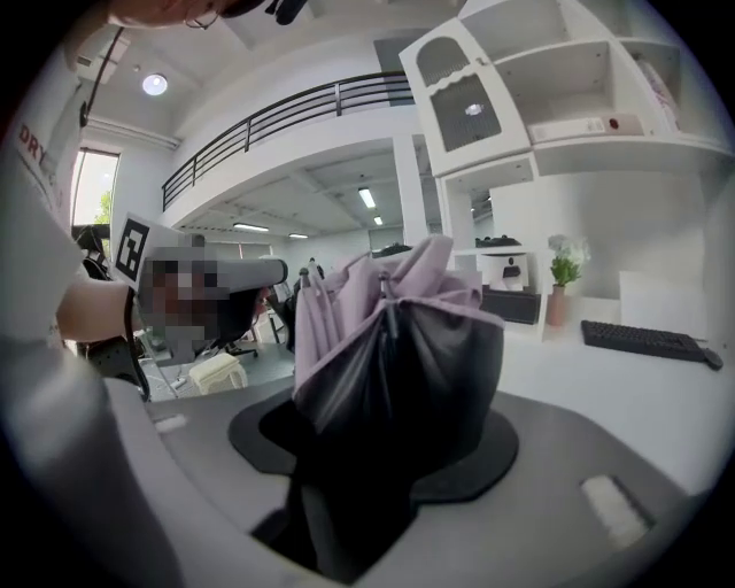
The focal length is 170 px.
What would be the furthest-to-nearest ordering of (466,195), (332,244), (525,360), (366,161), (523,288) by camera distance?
(332,244) → (366,161) → (466,195) → (523,288) → (525,360)

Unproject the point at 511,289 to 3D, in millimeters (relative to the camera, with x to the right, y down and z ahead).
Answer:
(473, 5, 483)

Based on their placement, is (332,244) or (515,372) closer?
(515,372)

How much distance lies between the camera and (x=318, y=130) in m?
1.58

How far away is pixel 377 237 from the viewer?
185.82 inches

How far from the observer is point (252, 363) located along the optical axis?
1664 millimetres

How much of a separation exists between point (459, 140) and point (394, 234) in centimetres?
441.4

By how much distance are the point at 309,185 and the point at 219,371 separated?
2.87 m

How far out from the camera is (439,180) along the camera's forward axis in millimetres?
483

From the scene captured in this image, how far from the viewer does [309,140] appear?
1621 millimetres

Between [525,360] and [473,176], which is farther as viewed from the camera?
[473,176]

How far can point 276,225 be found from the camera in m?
4.27

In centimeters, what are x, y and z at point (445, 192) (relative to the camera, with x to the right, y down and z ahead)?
(23.9, -30.3, 48.2)

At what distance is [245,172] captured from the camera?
183.1 cm

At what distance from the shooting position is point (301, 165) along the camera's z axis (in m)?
1.88

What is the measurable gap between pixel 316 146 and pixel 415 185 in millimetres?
1228

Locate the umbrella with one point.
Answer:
(391, 346)

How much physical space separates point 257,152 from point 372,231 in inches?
133.21
